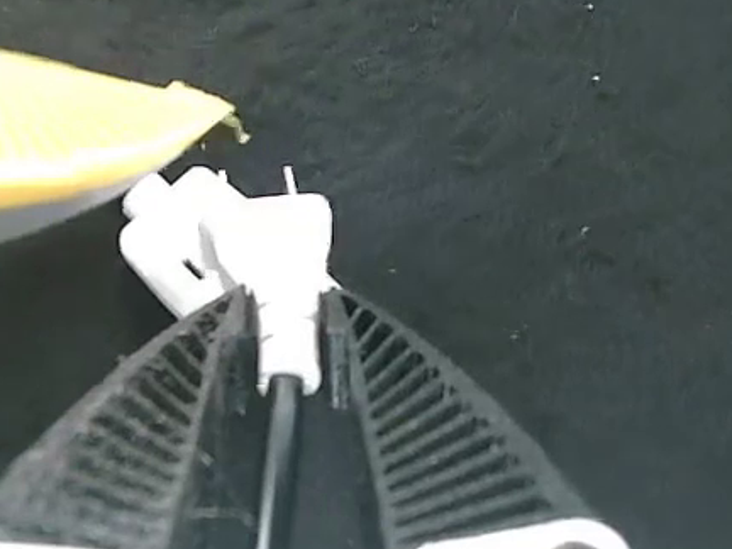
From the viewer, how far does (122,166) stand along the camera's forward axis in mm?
110

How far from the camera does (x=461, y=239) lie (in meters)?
0.200

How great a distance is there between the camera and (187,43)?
196mm

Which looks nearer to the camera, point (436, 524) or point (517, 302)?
point (436, 524)

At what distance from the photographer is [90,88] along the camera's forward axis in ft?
0.363

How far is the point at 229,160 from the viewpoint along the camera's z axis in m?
0.192

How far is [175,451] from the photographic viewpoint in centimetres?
9.1

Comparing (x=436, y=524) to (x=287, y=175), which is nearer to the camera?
(x=436, y=524)

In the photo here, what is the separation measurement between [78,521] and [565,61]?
0.182m

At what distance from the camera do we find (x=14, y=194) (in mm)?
94

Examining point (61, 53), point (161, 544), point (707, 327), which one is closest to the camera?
point (161, 544)

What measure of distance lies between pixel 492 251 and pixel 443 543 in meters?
0.129

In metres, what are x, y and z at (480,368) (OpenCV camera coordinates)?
(0.028, 0.023, 0.195)

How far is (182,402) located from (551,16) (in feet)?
0.550

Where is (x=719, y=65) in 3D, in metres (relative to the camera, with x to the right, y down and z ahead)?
(0.103, -0.061, 0.226)

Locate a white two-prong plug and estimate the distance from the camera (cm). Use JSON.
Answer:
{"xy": [282, 253], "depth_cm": 13.1}

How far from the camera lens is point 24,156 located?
9.6 centimetres

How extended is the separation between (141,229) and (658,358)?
5.27 inches
